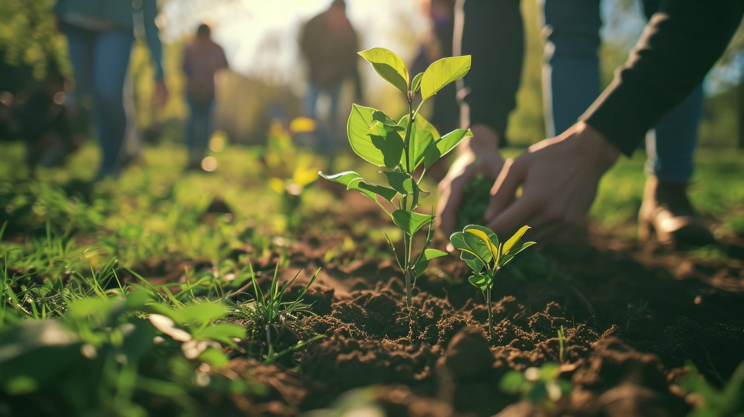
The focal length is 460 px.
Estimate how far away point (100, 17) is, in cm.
285.7
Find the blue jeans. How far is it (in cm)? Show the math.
Position in the image: (102, 86)
Edge pixels: (95, 31), (115, 175)
Span in the image = √((115 - 95)² + (175 - 31)²) = 145 px
Real span ≈ 97.4 cm
Distance = focal length · real span / span in the image = 460 · 97.4 / 145 = 309.0 cm
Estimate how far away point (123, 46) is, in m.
3.024
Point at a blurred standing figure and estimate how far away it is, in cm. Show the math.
Position in the image: (201, 90)
Edge pixels: (196, 169), (205, 24)
Span in the image = √((205 - 196)² + (169 - 24)²) = 145 px
Real span ≈ 156.8 cm
Distance = focal length · real span / span in the image = 460 · 156.8 / 145 = 497.4 cm
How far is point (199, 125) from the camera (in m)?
4.982
